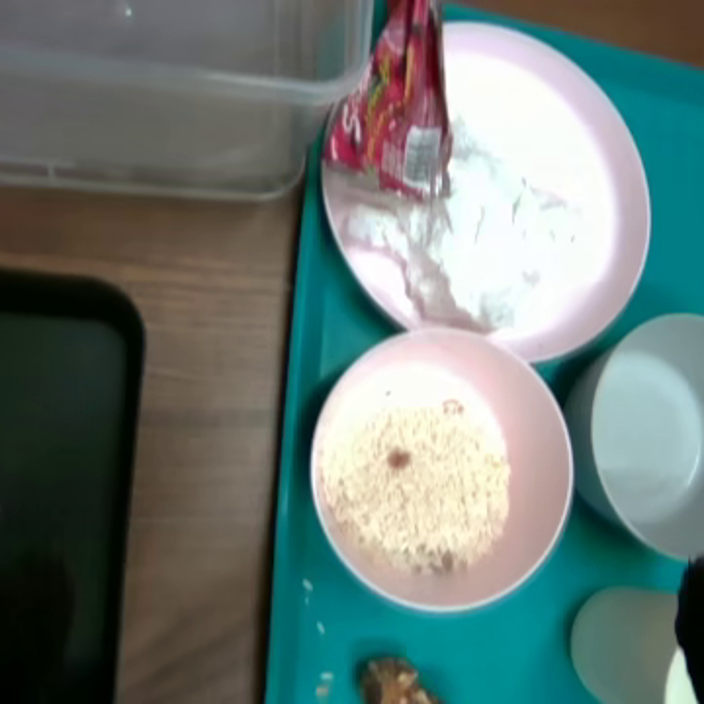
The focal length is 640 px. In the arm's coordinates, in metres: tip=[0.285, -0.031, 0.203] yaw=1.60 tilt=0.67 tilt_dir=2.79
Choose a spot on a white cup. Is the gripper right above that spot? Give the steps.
White cup: at (630, 663)
Where the gripper would land: (248, 494)
Gap right in the picture ≈ 0.168 m
Gap up in the picture ≈ -0.074 m
Picture right, in the arm's axes = (cos(yaw), sin(yaw)) = (cos(1.60), sin(1.60)) = (-0.029, 1.000)
Picture up, in the arm's axes = (-sin(yaw), cos(yaw)) = (-1.000, -0.029)
Move = gap right * picture right + gap up * picture up = 0.168 * (-0.029, 1.000) + (-0.074) * (-1.000, -0.029) = (0.069, 0.170) m
Target = tip + move = (0.285, -0.031) + (0.069, 0.170) = (0.354, 0.139) m
Distance to move = sqrt(0.069^2 + 0.170^2) = 0.183 m
Lined up (within 0.02 m)? 0.183 >= 0.02, so no
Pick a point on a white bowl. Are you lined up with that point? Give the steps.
White bowl: at (677, 417)
Where the gripper would land: (248, 494)
Gap right in the picture ≈ 0.239 m
Gap up in the picture ≈ 0.041 m
Picture right, in the arm's axes = (cos(yaw), sin(yaw)) = (cos(1.60), sin(1.60)) = (-0.029, 1.000)
Picture up, in the arm's axes = (-sin(yaw), cos(yaw)) = (-1.000, -0.029)
Move = gap right * picture right + gap up * picture up = 0.239 * (-0.029, 1.000) + 0.041 * (-1.000, -0.029) = (-0.048, 0.238) m
Target = tip + move = (0.285, -0.031) + (-0.048, 0.238) = (0.237, 0.207) m
Distance to move = sqrt((-0.048)^2 + 0.238^2) = 0.243 m
Lined up (within 0.02 m)? 0.243 >= 0.02, so no
